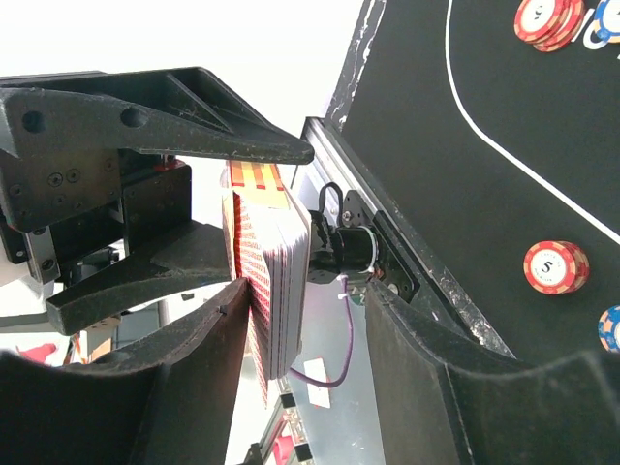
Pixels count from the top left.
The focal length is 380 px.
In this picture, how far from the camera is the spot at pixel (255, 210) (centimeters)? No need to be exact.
about 14 centimeters
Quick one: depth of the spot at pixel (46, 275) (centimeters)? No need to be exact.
about 19 centimeters
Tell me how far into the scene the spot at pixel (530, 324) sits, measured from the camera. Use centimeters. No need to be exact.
about 32 centimeters
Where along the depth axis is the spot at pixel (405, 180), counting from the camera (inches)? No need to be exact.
about 18 inches
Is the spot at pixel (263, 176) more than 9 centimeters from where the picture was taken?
yes
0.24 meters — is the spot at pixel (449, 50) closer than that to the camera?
no
